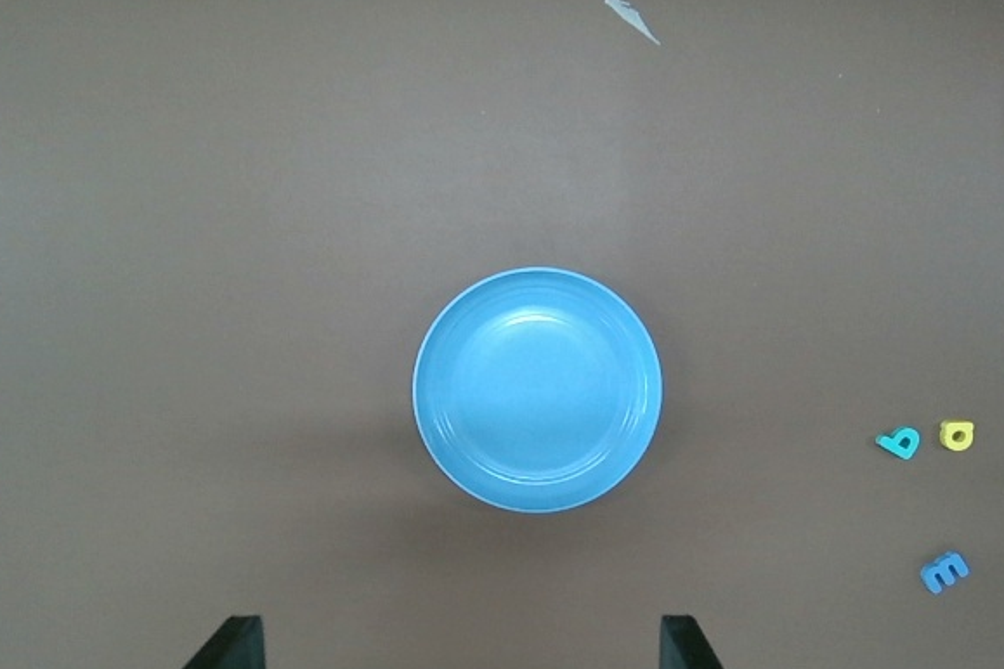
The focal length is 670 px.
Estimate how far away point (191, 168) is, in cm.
52.8
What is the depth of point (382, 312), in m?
0.546
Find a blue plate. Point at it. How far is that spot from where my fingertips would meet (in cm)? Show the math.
Where the fingertips would meet: at (464, 630), depth ~ 16.4 cm
Blue plate: at (538, 378), depth ~ 55.0 cm
Forward = object depth - fingertip depth = 55.0 - 16.4 = 38.6 cm
Right of the fingertips ~ 3.6 cm
Down from the fingertips ~ -6.1 cm
Total distance = sqrt(forward**2 + right**2 + down**2) = sqrt(38.6**2 + 3.6**2 + (-6.1)**2) = 39.2 cm
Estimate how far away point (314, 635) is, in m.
0.581
